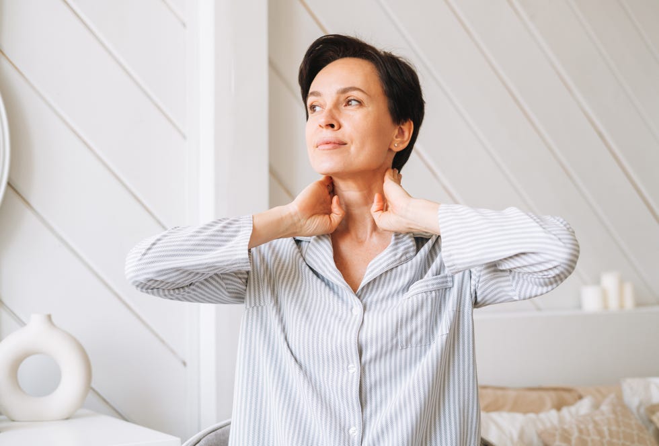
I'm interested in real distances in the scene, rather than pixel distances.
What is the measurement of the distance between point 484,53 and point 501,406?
1280 millimetres

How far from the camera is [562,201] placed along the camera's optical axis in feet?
8.94

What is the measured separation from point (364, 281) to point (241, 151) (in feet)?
2.75

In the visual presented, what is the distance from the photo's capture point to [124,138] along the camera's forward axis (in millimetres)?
2105

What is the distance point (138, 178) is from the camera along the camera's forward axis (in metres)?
2.12

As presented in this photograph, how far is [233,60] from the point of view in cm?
209

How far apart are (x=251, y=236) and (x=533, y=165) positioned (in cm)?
165

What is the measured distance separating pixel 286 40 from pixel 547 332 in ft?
4.51

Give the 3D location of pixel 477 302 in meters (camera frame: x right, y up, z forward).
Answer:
(0.31, -0.16, 1.46)

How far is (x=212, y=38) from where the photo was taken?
208 cm

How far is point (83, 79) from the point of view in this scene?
2061 mm

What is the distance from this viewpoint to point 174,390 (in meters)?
2.14

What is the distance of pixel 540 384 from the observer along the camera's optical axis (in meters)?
2.52

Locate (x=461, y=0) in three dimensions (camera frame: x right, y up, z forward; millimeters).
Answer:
(485, 818, 2594)

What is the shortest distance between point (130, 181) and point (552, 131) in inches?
62.9

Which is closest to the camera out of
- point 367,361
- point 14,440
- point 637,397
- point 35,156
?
point 367,361

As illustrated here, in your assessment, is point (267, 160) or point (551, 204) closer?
point (267, 160)

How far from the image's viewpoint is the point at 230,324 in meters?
2.04

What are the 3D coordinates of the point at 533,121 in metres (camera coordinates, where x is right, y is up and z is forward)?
(0.78, 0.39, 2.70)

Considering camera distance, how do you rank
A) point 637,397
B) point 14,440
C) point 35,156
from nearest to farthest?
1. point 14,440
2. point 35,156
3. point 637,397

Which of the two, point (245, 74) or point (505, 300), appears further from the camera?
point (245, 74)

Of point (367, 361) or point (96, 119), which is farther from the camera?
point (96, 119)

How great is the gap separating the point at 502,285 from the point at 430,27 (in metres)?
1.44
